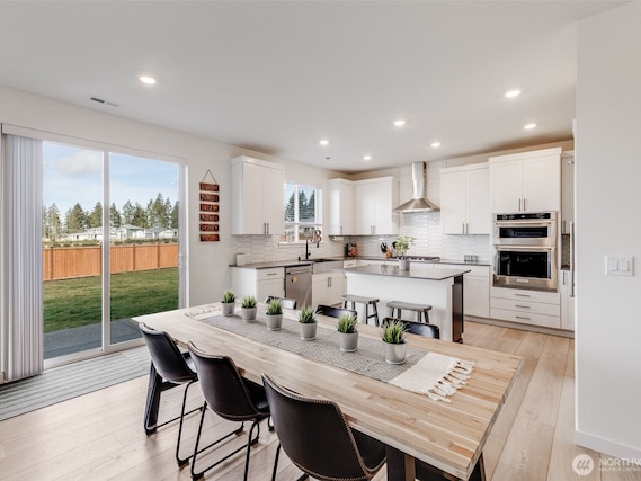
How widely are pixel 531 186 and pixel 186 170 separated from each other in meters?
4.83

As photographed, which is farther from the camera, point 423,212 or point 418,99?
point 423,212

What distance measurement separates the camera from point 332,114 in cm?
363

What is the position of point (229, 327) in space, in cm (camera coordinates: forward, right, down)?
(213, -62, 59)

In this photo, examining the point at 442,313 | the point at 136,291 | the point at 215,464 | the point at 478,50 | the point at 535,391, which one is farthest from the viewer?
the point at 136,291

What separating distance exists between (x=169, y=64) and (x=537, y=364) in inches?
178

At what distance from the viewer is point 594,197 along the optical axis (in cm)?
199

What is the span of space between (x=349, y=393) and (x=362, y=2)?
82.3 inches

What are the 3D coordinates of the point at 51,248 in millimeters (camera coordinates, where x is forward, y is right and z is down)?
(3479, -3003, 87)

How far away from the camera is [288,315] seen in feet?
7.89

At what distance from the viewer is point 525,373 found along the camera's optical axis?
3.18 metres

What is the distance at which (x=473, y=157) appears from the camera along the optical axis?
556 centimetres

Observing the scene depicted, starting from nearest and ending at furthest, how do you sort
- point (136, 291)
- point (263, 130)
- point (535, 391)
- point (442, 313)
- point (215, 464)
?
point (215, 464)
point (535, 391)
point (442, 313)
point (263, 130)
point (136, 291)

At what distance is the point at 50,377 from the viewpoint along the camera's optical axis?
9.90 ft

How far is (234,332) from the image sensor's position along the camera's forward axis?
201cm

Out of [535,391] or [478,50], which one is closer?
[478,50]

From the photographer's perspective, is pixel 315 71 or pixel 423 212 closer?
pixel 315 71

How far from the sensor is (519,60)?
2.51 m

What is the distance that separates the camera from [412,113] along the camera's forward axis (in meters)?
3.61

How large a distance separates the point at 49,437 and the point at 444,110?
177 inches

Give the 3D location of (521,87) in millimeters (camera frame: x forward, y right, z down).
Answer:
(2981, 1864, -1427)

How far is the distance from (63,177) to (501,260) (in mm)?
5772

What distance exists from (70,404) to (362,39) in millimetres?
3629
